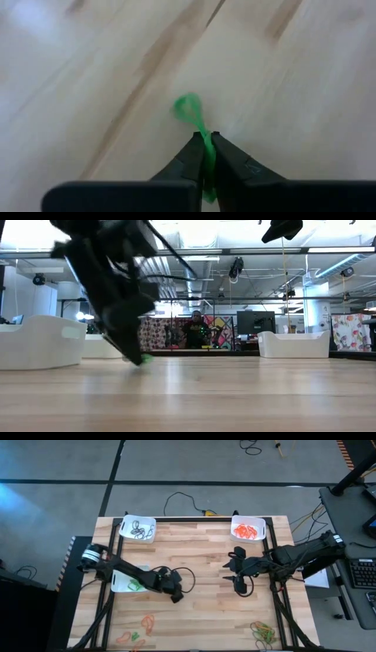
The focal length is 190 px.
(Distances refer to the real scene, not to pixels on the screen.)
distance from the spot at pixel x=360, y=114 to the spot at pixel x=225, y=134 is roughly 3.3 in
Seen from the camera, the spot at pixel x=360, y=114 lies at a depth of 4.5 in.
The camera sees the spot at pixel x=318, y=104 at a depth of 4.5 in.
